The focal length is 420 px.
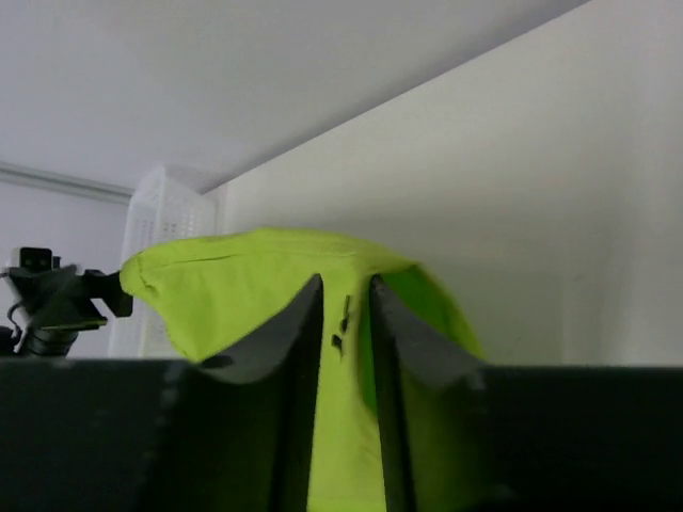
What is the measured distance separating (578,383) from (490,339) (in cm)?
27.1

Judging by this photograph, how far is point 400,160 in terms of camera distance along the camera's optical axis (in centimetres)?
41.0

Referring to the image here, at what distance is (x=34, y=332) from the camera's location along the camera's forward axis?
19.44 inches

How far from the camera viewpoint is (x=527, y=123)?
1.020 ft

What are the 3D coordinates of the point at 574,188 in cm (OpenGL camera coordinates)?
(14.5, 3.1, -27.4)

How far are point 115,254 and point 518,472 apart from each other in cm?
92.0

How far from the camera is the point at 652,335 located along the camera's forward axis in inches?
8.76

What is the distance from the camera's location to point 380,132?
17.41 inches

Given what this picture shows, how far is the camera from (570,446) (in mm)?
37

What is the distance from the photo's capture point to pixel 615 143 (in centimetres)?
26.0

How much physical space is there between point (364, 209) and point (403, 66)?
141 millimetres

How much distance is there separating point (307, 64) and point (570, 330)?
11.77 inches

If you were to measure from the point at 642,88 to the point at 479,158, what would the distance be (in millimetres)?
114

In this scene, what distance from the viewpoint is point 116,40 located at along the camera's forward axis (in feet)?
1.161

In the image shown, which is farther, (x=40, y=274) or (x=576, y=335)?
(x=40, y=274)

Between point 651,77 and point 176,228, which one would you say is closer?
point 651,77

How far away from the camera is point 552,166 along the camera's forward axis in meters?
0.289

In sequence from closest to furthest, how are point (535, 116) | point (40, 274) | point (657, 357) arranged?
point (657, 357), point (535, 116), point (40, 274)

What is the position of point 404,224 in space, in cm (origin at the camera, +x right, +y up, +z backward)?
(4.9, 1.2, -38.8)

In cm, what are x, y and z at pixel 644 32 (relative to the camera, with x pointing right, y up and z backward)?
(18.0, 12.5, -26.2)

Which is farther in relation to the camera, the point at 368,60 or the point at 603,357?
the point at 368,60

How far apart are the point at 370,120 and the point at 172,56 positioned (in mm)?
203

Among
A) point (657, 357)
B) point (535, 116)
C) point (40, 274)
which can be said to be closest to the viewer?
point (657, 357)
